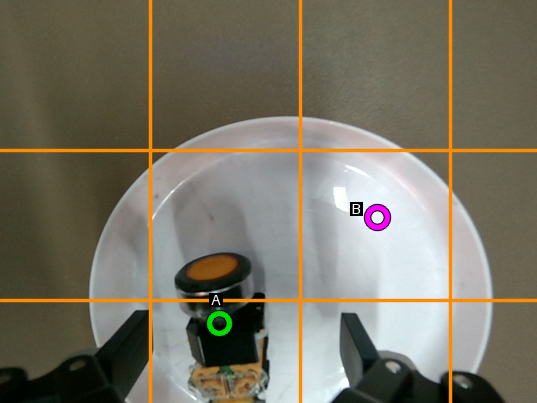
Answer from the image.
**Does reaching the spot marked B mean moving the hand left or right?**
Right.

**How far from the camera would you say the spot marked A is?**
Around 13.9 centimeters.

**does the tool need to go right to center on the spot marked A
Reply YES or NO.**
NO.

